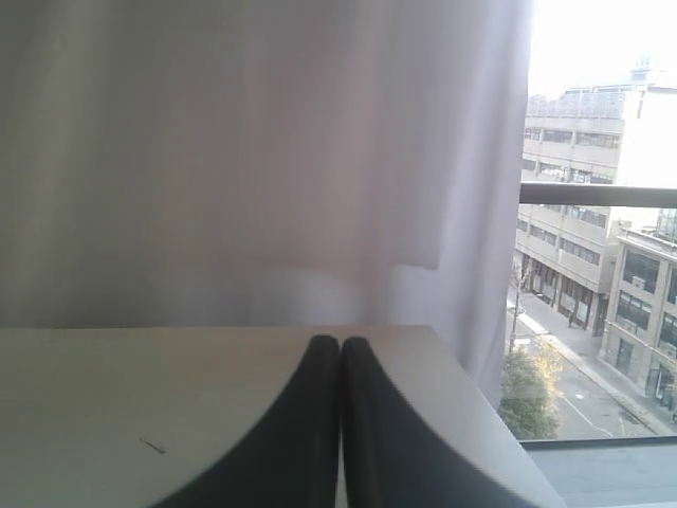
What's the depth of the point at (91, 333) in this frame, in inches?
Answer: around 25.7 in
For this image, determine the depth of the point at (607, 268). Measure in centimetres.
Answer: around 144.1 cm
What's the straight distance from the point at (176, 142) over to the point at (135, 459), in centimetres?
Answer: around 37.1 cm
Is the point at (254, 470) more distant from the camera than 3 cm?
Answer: yes
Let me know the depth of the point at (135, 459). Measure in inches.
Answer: around 17.1 in
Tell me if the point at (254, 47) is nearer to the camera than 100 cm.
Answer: yes
